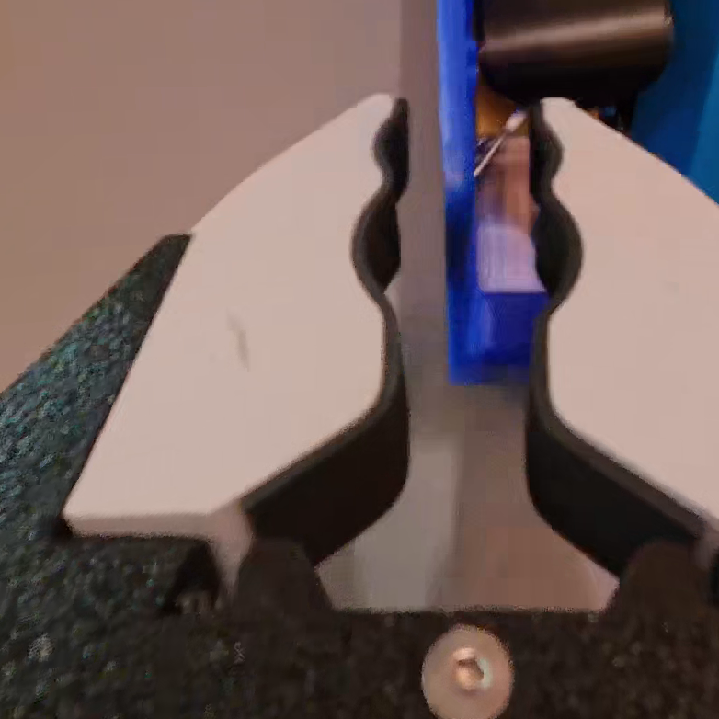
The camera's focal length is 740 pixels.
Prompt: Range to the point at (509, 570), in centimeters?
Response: 19.8 cm

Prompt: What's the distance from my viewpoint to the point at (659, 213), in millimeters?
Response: 90 mm

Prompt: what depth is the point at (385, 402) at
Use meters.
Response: 0.076 m

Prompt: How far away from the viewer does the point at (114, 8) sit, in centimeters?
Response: 23.1 cm

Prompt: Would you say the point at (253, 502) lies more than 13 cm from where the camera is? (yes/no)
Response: no

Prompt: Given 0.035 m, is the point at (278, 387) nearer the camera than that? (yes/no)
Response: no

